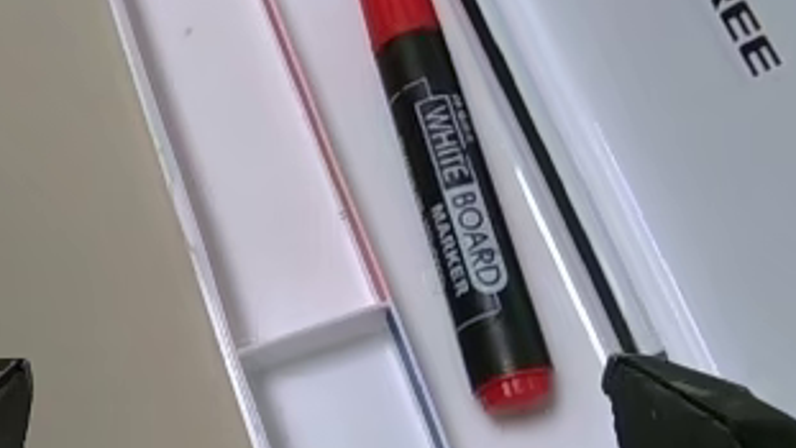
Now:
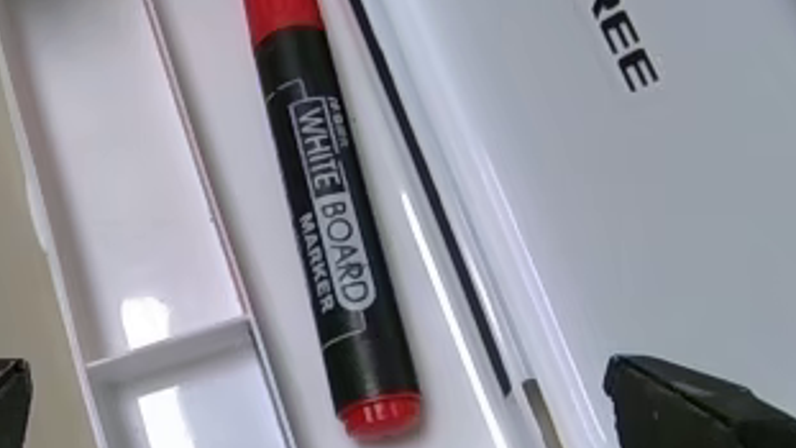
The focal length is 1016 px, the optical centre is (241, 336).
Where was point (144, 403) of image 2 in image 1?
[292, 385]
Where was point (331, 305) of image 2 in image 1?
[465, 289]
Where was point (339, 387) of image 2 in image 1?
[475, 366]
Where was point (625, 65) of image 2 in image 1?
[747, 51]
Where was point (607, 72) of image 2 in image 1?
[728, 59]
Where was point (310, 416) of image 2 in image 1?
[449, 393]
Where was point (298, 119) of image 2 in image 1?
[424, 116]
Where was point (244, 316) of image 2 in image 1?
[382, 302]
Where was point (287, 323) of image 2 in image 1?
[421, 308]
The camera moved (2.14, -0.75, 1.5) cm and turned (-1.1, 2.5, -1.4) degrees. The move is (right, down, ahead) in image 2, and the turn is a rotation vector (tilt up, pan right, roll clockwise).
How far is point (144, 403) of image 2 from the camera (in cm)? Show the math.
In image 1: (292, 385)
Lens distortion: small
Without the rotation = (292, 385) rotated by (1.1, -2.5, 1.4) degrees = (247, 366)
Parallax in x = 247 - 144 = 103 px
Pixels from centre = 247 - 241 = 6 px
Depth = (focal length * move right - pixels from centre * move ahead) / parallax = (1016 * 2.14 - 6 * 1.5) / 103 = (2174.24 - 9) / 103 = 2165.24 / 103 = 21.0 cm
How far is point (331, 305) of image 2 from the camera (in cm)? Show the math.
In image 1: (465, 289)
Lens distortion: small
Without the rotation = (465, 289) rotated by (1.1, -2.5, 1.4) degrees = (420, 275)
Parallax in x = 420 - 331 = 89 px
Pixels from centre = 420 - 241 = 179 px
Depth = (focal length * move right - pixels from centre * move ahead) / parallax = (1016 * 2.14 - 179 * 1.5) / 89 = (2174.24 - 268.5) / 89 = 1905.74 / 89 = 21.4 cm
